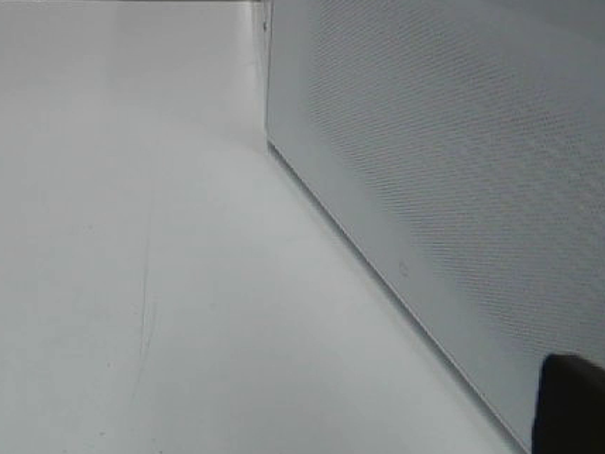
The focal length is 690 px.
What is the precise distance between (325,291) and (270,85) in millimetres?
164

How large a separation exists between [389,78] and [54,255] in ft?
0.846

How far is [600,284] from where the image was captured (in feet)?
1.013

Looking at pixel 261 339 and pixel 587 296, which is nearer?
pixel 587 296

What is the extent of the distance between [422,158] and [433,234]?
0.151ft

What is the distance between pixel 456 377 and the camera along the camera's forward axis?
434 millimetres

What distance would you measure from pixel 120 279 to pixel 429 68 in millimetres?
245

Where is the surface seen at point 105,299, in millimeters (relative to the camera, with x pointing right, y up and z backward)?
(-130, -48, -452)

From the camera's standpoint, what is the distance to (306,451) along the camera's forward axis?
394 millimetres

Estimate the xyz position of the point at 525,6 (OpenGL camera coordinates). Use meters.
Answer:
(0.089, 0.089, -0.289)

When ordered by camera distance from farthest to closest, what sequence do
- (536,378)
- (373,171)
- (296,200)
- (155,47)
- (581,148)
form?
1. (155,47)
2. (296,200)
3. (373,171)
4. (536,378)
5. (581,148)

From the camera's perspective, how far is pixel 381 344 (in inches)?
17.50

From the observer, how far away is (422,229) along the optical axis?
412mm

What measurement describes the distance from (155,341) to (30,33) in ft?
1.226

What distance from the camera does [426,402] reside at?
42.1 cm

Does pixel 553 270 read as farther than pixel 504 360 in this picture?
No

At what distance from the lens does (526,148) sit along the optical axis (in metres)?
0.318

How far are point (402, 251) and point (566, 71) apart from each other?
0.181 metres

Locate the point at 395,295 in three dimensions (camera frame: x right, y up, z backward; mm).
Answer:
(62, -46, -472)

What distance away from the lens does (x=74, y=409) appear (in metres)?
0.400

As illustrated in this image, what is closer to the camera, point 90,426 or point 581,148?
point 581,148

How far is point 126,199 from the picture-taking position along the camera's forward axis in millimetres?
513

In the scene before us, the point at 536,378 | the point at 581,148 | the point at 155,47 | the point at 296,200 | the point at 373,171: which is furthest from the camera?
the point at 155,47
